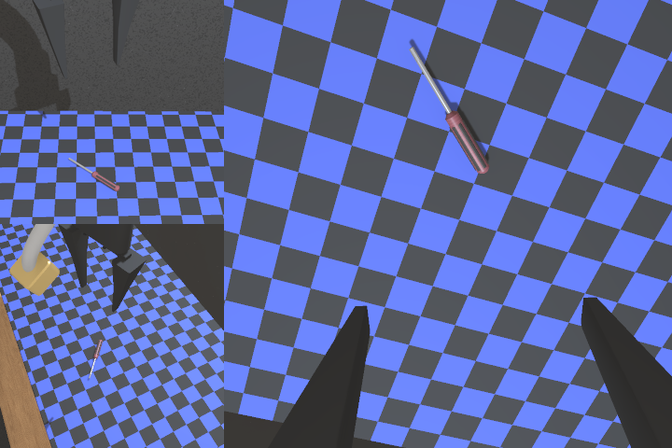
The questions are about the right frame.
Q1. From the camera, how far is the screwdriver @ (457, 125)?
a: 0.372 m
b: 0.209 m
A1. a

